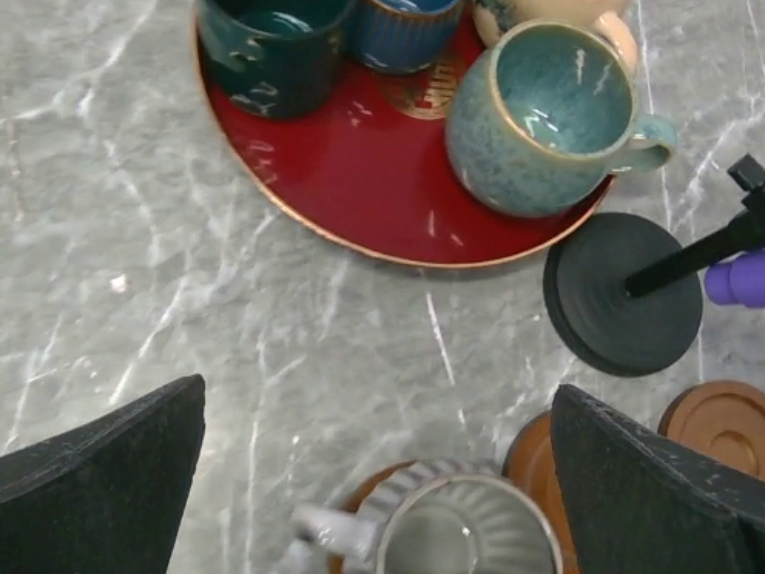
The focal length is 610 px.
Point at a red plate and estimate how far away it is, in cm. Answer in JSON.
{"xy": [360, 168], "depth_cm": 39.1}
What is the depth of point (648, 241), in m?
0.41
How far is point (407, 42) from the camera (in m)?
0.37
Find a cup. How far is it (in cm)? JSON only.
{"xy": [545, 119], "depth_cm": 39.7}
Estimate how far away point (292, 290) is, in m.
0.37
